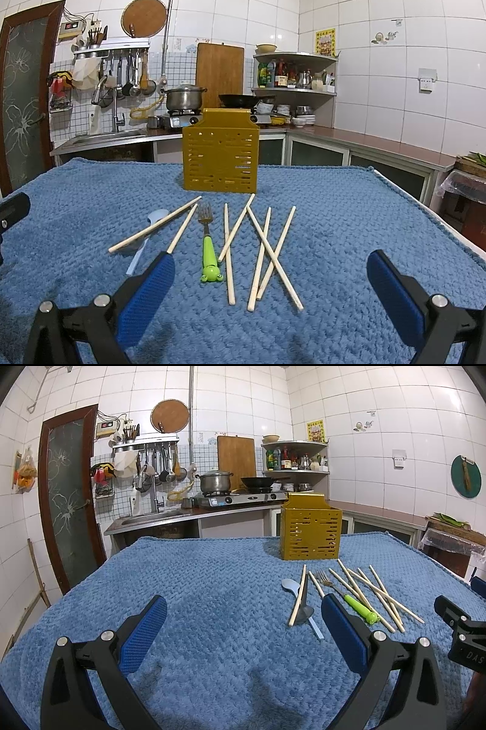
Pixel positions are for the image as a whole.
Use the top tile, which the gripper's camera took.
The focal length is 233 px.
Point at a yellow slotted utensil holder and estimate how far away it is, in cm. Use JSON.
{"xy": [221, 151], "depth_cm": 44.0}
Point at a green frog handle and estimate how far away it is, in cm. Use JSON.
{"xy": [208, 246], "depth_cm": 27.8}
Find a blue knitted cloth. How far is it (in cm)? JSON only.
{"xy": [345, 219], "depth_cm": 38.4}
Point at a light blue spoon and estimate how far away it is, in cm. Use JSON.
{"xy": [137, 259], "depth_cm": 23.8}
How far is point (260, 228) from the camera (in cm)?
32.5
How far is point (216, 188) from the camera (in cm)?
46.3
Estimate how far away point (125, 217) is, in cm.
32.8
